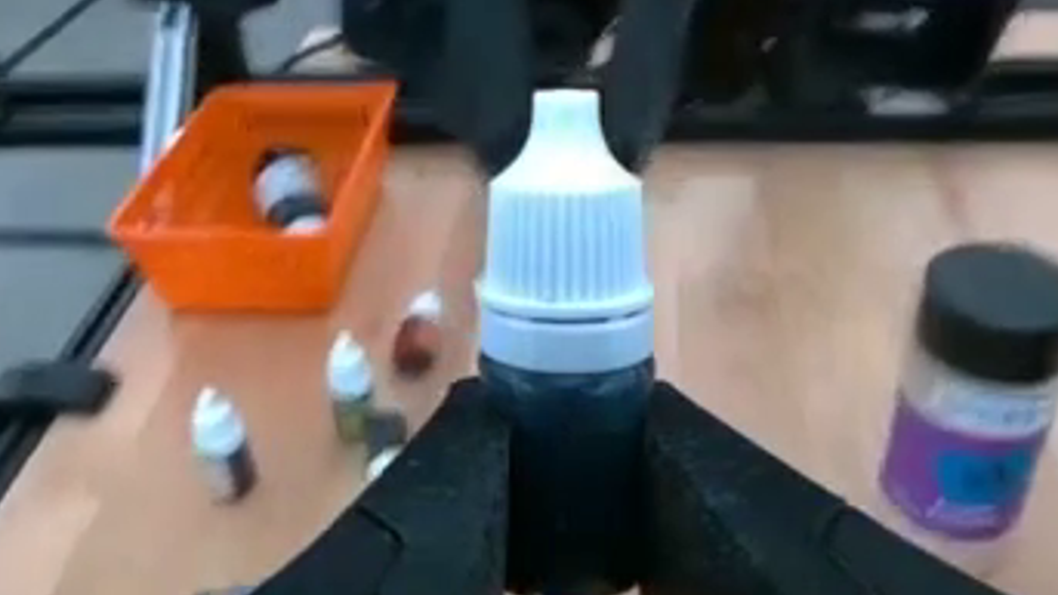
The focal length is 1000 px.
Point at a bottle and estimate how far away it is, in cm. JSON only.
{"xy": [562, 288], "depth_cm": 9.3}
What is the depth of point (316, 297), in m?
0.491
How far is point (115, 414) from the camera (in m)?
0.452
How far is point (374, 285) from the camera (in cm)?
51.4
